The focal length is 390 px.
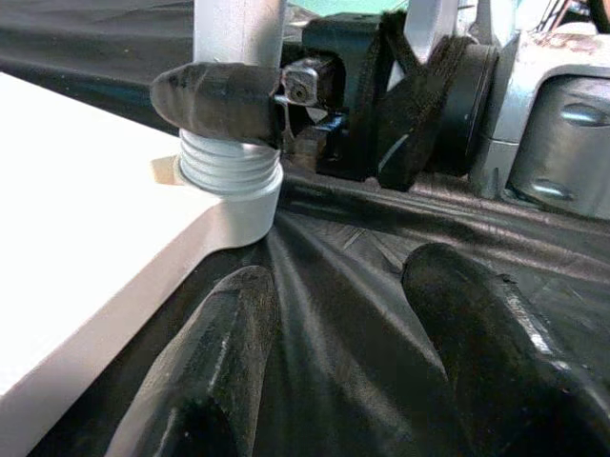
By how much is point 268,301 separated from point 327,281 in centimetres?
10.1

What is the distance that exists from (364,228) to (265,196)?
8.0 cm

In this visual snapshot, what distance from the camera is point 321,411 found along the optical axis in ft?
0.447

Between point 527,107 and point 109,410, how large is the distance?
0.500 feet

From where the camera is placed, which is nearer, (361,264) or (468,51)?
(468,51)

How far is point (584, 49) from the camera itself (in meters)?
0.098

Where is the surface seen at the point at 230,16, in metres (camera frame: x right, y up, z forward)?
(-0.028, 0.074, 0.135)

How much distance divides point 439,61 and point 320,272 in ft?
0.392

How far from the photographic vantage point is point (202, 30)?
14.3 centimetres

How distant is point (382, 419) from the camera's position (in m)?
0.137

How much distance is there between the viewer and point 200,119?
142 millimetres

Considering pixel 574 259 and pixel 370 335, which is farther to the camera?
pixel 574 259

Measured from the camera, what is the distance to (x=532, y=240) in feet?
0.817

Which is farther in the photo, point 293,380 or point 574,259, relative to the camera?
point 574,259

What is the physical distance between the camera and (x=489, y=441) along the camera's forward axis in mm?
65

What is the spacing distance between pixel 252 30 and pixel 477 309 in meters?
0.120

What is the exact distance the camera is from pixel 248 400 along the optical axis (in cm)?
7.1

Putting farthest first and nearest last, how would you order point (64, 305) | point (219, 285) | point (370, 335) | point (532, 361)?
point (370, 335), point (64, 305), point (219, 285), point (532, 361)

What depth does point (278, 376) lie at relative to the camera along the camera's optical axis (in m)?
0.145

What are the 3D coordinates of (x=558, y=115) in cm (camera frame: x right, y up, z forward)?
(6.5, 2.9, 10.0)

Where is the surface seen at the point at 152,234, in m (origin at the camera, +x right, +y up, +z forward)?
(-0.062, -0.003, 0.155)

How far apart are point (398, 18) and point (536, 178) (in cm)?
6.0

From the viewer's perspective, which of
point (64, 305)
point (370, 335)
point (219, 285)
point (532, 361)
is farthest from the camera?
point (370, 335)
